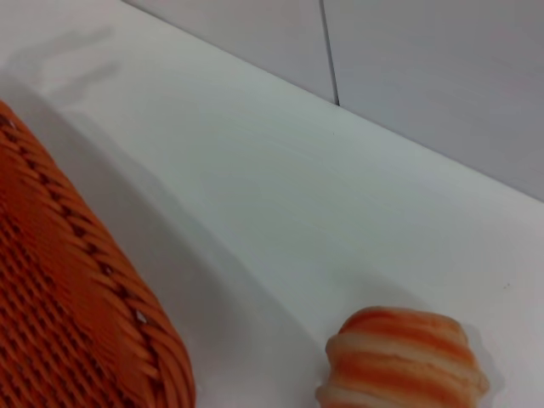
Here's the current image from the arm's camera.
Q: Give the depth of the point at <444, 106> relative to the camera. (in cm)
A: Approx. 25.8 centimeters.
Q: Calculate the distance from the point at <444, 106> to the point at <29, 218>. (in cm)
A: Approx. 21.3 centimeters.
Q: Depth of the point at <455, 119> from the viewer? (in cm)
A: Approx. 25.8 centimeters.
Q: What's the camera's distance to the point at <29, 218>? (in cm)
A: Approx. 25.6 centimeters.
Q: the depth at the point at <343, 83>? (in cm)
A: Approx. 30.4 centimeters.
Q: How far does the camera sit from the point at <443, 76>? (in cm)
A: Approx. 24.3 centimeters.
Q: How far is the point at <517, 224> from where the picture was taken? (in cm)
A: Approx. 25.4 centimeters.
Q: please estimate depth for the point at <286, 203>
(in cm)
A: Approx. 29.0 centimeters.
